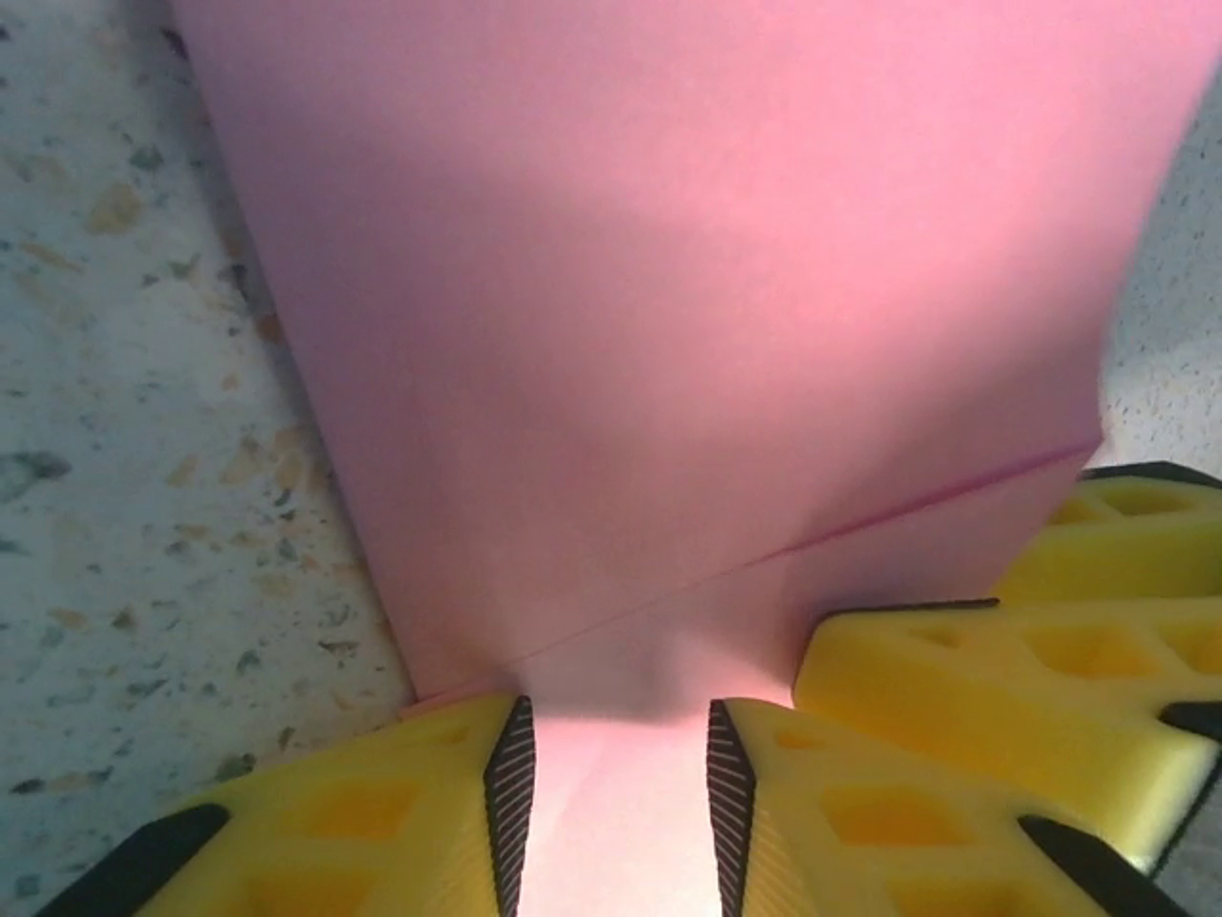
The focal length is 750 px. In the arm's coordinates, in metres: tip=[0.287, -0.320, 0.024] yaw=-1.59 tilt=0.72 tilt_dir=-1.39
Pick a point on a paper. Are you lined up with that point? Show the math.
Paper: pixel (690, 306)
Going straight down, the gripper lands at: (584, 700)
Offset right in the image ≈ 0.013 m
Offset up in the image ≈ 0.051 m
Image right, in the arm's axes = (cos(yaw), sin(yaw)) = (cos(-1.59), sin(-1.59)) = (-0.019, -1.000)
Image up, in the arm's axes = (-sin(yaw), cos(yaw)) = (1.000, -0.019)
Move = offset right × image right + offset up × image up = 0.013 × (-0.019, -1.000) + 0.051 × (1.000, -0.019) = (0.051, -0.014) m
Goal = tip + move = (0.287, -0.320) + (0.051, -0.014) = (0.338, -0.334) m
Length of the move = √(0.051² + (-0.014)²) = 0.053 m
Lined up (within 0.02 m)? 0.053 ≥ 0.02, so no
